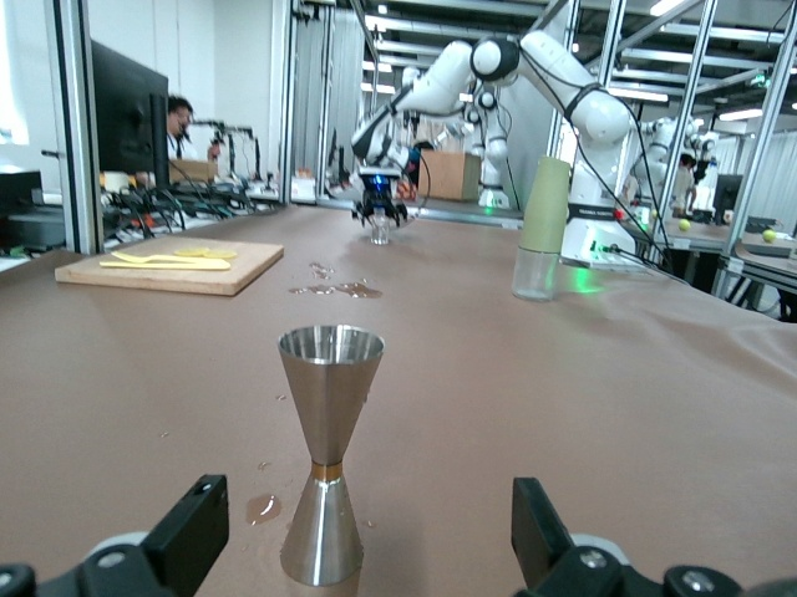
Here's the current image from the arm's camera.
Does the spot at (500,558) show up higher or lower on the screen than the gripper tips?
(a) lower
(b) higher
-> a
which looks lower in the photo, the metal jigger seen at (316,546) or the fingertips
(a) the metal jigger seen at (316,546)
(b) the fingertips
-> a
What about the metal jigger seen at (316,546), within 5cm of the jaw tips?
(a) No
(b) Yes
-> a
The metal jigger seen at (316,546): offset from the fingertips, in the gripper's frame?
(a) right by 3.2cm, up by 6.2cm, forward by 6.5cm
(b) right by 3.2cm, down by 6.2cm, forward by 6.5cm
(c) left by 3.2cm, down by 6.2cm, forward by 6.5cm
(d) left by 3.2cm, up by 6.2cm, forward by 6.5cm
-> c
